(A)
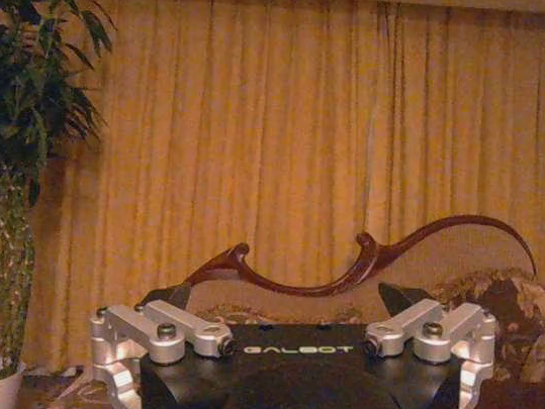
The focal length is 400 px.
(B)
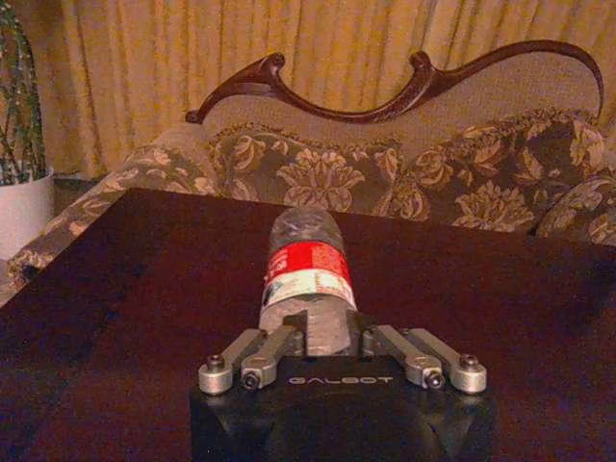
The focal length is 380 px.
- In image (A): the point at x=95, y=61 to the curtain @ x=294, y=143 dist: 1.3 meters
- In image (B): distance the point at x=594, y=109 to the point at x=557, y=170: 0.4 meters
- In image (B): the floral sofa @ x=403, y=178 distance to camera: 1.4 meters
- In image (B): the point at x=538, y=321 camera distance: 0.3 meters
